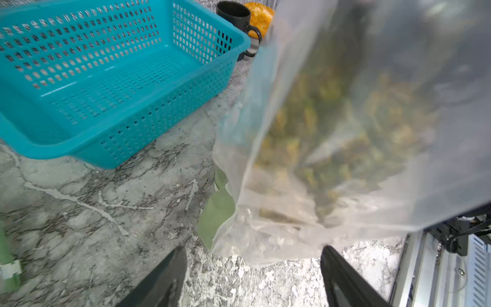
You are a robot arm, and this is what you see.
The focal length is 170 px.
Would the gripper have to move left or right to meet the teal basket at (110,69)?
Going by the photo, left.
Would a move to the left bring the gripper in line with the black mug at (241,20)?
Yes
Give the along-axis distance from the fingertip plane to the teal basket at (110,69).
327 millimeters from the fingertips.
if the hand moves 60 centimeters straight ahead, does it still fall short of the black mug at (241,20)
No
